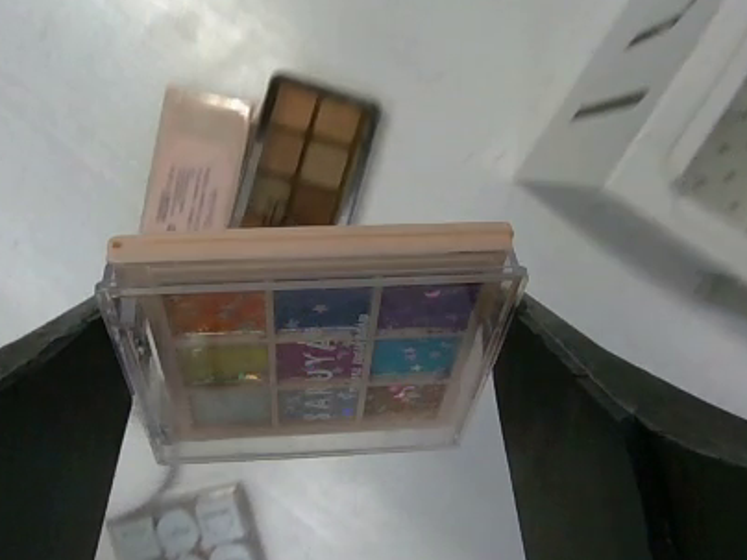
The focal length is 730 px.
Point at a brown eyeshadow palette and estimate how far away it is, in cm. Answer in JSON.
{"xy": [313, 141], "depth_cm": 32.2}
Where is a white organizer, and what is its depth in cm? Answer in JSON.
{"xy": [736, 132], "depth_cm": 31.0}
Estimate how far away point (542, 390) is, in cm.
11.1
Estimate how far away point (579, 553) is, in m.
0.093
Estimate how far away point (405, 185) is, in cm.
33.5
